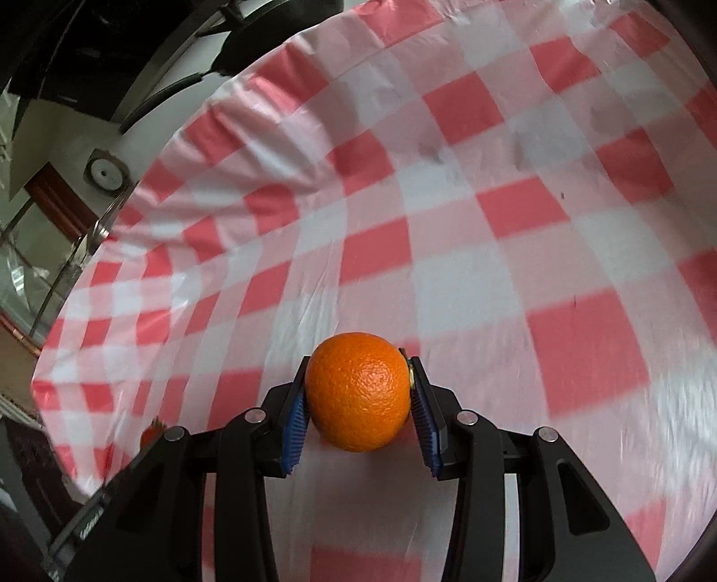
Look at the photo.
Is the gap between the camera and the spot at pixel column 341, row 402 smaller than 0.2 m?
yes
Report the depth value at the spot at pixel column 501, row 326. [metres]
Somewhere near 0.124 m.
